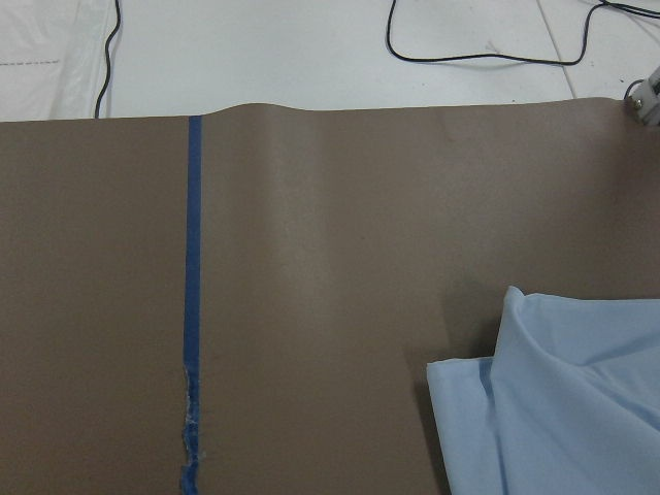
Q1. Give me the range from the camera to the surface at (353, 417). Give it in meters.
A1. The surface at (353, 417) sits about 0.301 meters away.

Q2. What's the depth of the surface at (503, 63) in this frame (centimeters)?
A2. 57.6 centimeters from the camera.

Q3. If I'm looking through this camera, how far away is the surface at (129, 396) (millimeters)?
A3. 297 millimeters or so.

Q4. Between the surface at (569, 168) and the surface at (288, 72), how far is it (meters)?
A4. Close to 0.323 meters.

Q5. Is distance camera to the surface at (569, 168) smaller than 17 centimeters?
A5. nope

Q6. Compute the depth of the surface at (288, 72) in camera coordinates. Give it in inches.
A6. Depth: 21.7 inches.

